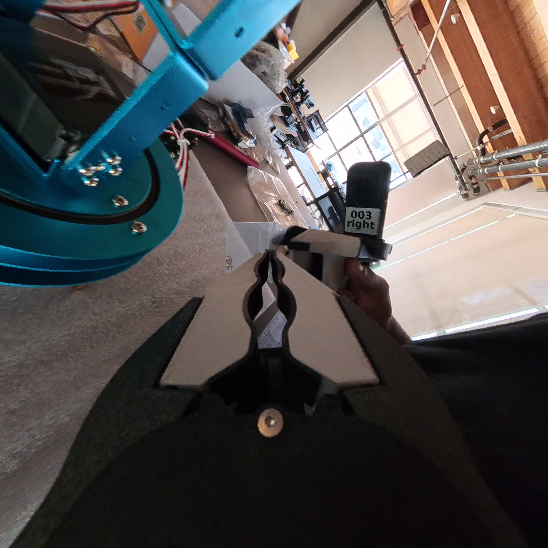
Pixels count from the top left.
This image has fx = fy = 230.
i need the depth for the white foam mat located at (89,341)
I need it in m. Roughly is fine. 0.14 metres
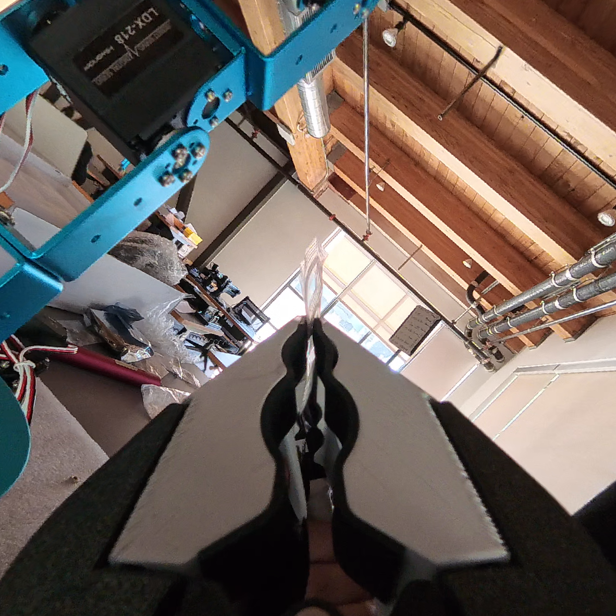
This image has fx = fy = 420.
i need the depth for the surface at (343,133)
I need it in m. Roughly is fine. 4.92 metres
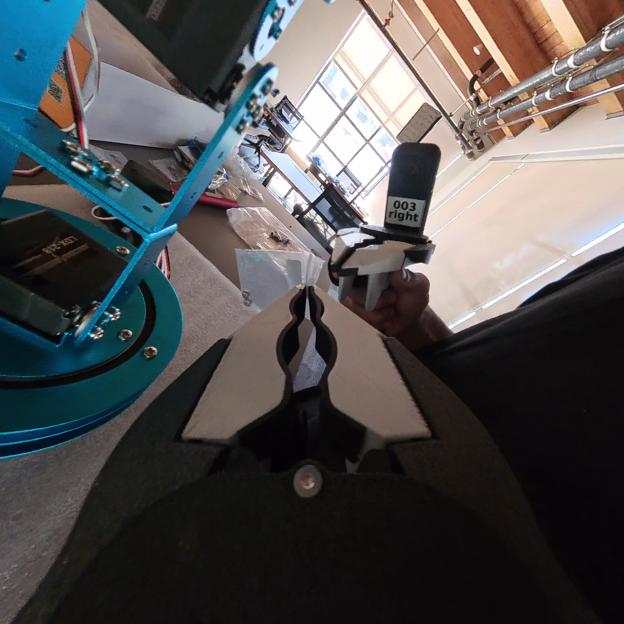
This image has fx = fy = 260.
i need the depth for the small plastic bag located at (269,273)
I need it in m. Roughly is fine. 0.15 metres
